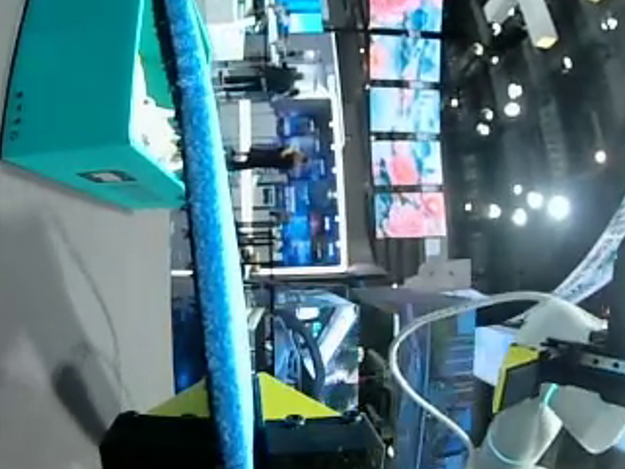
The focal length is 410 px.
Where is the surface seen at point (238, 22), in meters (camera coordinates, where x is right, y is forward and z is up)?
(-0.865, 4.609, 2.654)

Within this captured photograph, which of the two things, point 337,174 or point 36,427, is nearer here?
point 36,427

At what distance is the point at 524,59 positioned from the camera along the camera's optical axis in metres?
5.141

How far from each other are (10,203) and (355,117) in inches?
263.54

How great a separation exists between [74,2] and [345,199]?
21.029 feet

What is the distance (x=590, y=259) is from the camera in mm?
3947

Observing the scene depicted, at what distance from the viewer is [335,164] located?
651.8 centimetres

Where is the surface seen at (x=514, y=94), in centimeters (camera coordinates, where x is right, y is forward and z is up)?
(312.2, 546.1, 207.1)

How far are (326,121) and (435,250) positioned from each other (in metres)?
2.803

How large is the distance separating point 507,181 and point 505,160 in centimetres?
33.6

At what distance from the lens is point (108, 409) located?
50.7 centimetres

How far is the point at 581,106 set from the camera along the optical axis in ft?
13.888

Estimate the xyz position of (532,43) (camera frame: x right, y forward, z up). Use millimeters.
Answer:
(3265, 4886, 2687)

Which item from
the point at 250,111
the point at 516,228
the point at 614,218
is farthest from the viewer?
the point at 250,111

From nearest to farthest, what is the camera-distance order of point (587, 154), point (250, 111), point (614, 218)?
point (614, 218) < point (587, 154) < point (250, 111)

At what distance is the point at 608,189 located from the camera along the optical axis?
393.2 centimetres

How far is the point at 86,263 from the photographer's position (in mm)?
484

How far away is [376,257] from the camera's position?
668.1cm

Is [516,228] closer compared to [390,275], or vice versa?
[516,228]

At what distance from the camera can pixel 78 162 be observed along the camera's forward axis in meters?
0.337

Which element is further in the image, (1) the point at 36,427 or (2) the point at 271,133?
(2) the point at 271,133

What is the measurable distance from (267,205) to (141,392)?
5623 millimetres

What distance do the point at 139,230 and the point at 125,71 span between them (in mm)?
438
